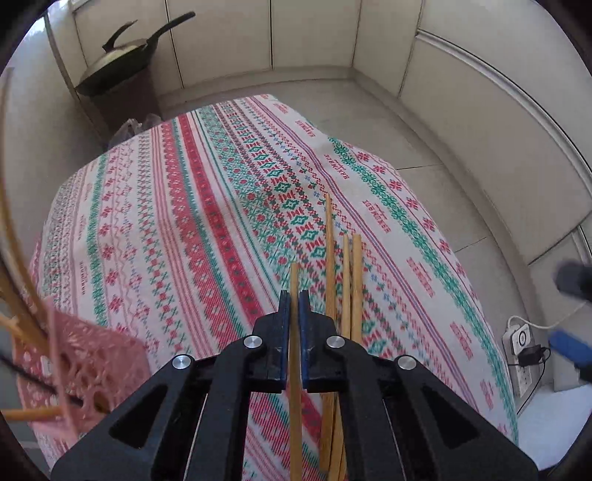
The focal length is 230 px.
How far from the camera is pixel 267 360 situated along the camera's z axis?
0.228ft

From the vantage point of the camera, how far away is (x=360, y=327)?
0.470 feet

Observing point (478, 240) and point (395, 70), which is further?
point (395, 70)

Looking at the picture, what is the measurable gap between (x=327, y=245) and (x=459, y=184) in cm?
69.6

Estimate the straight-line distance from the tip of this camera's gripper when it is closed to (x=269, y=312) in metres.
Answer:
0.04

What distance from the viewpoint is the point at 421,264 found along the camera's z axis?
0.18m

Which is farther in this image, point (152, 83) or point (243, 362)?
point (152, 83)

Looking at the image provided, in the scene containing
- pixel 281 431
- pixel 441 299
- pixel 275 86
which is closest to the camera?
pixel 281 431

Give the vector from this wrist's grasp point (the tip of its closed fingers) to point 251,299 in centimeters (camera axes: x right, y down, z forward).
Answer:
(-3.3, 0.9, 3.6)

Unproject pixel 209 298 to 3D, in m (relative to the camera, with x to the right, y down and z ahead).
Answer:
(-0.067, 0.044, 0.165)

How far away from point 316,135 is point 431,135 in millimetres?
640

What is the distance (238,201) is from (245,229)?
0.097 feet

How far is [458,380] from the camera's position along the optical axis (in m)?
0.13

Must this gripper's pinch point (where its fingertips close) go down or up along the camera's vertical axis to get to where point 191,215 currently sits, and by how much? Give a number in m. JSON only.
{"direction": "up", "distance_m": 0.059}

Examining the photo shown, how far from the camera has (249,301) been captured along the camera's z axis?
6.51 inches

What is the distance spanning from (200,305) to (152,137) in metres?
0.27

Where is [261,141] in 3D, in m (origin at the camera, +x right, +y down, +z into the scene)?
(-0.040, -0.118, 0.247)

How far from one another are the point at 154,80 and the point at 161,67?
71 millimetres

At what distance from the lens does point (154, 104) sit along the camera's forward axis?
2.088ft

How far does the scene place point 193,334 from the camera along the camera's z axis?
0.15 m

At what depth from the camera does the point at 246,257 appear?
18.3 cm

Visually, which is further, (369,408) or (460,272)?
(460,272)

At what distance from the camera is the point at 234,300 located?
165 millimetres

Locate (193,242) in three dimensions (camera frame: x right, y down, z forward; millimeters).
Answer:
(-90, 0, 187)

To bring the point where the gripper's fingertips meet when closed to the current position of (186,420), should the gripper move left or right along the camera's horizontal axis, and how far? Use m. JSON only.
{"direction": "left", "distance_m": 0.031}

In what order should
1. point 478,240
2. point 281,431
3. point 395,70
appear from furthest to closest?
point 395,70 → point 478,240 → point 281,431

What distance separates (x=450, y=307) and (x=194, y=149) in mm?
318
